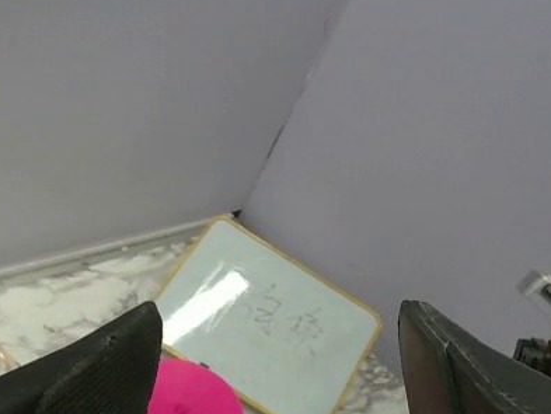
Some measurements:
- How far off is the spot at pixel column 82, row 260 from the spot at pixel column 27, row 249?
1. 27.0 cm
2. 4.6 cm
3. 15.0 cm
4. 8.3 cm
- 4
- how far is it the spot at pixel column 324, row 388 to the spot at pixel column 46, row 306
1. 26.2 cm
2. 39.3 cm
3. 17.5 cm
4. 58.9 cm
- 2
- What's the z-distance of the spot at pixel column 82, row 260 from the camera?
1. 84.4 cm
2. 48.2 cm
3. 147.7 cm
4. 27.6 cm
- 1
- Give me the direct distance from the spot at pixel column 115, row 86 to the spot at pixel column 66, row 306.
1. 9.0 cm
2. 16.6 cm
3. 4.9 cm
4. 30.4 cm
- 4
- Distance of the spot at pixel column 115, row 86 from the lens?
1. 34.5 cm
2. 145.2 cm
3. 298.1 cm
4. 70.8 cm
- 4
